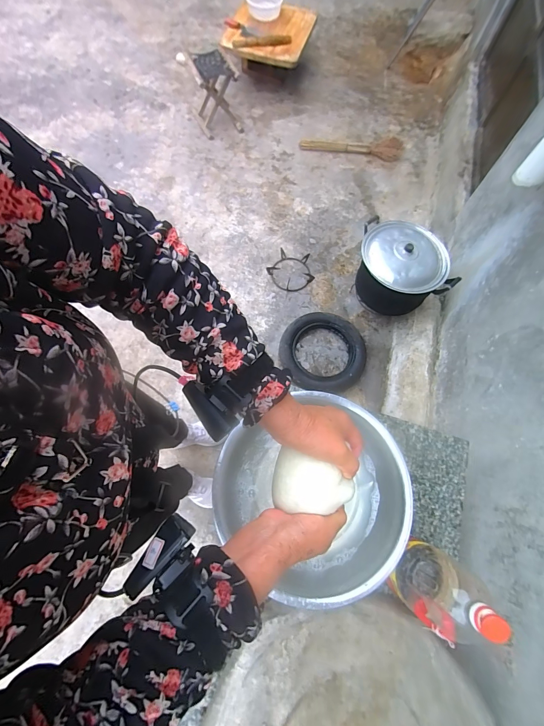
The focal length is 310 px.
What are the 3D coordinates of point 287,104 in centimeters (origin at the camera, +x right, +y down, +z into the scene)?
(9.7, -165.6, 196.8)

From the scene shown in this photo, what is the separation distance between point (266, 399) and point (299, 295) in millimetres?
1213

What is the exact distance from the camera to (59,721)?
0.619 feet

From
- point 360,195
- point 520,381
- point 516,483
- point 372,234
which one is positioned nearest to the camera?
point 516,483

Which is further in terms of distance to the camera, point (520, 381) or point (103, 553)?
point (520, 381)

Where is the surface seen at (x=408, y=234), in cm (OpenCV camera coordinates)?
(51.3, -47.9, 115.1)

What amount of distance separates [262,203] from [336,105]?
95.3cm

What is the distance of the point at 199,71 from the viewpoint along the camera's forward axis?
1578 mm

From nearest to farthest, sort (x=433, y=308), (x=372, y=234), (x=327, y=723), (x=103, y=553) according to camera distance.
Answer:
(x=103, y=553)
(x=327, y=723)
(x=372, y=234)
(x=433, y=308)

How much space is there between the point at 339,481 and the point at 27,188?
34.1 centimetres

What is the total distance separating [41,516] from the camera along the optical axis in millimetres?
149

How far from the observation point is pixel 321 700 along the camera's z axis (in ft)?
1.709

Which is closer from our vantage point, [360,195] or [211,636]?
[211,636]

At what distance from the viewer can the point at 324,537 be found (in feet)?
1.064

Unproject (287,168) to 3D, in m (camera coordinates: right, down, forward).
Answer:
(0.089, -1.086, 1.722)

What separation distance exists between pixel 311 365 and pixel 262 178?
1119 millimetres

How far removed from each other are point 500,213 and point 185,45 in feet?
7.555

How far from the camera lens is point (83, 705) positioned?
7.79 inches

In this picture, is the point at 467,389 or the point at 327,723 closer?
the point at 327,723

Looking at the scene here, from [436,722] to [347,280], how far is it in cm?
138.5

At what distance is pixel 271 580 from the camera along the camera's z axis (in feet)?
0.936

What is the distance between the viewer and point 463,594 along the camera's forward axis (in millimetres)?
444

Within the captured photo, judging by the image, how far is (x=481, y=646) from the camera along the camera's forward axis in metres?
0.637
